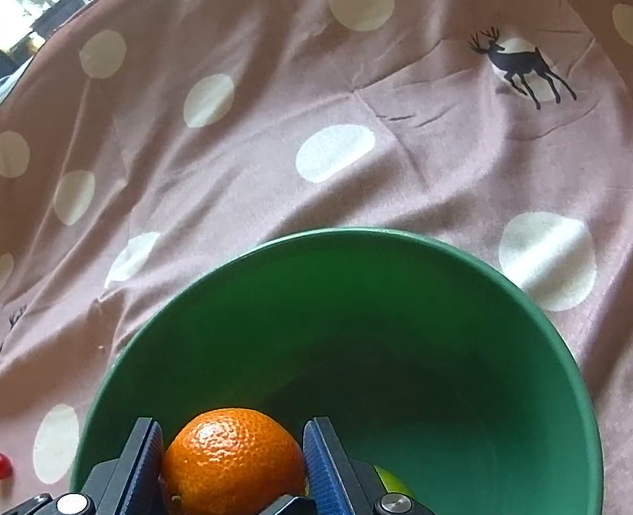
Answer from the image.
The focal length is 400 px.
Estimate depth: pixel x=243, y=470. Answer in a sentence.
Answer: The camera sees pixel x=243, y=470 at a depth of 9.1 centimetres.
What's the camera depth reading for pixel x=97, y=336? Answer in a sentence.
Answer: Pixel x=97, y=336 appears at a camera distance of 27.4 centimetres.
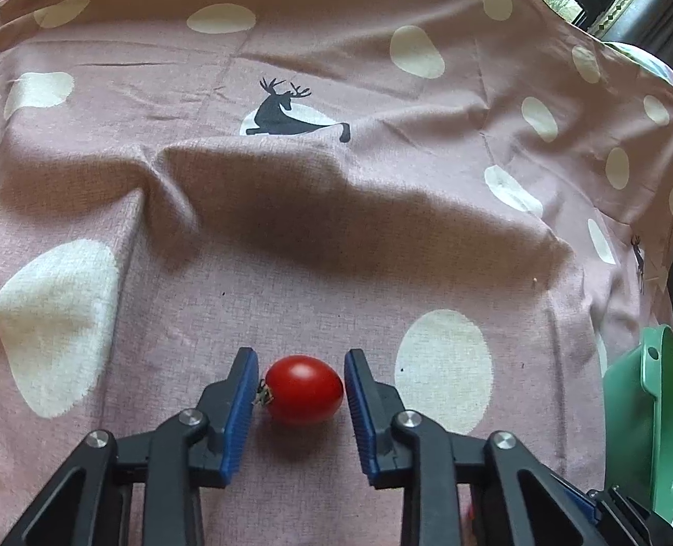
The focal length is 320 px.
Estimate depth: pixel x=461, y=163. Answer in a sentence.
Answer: The camera sees pixel x=461, y=163 at a depth of 23.1 centimetres.
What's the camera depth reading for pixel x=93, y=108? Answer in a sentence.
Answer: Pixel x=93, y=108 appears at a camera distance of 13.8 centimetres.
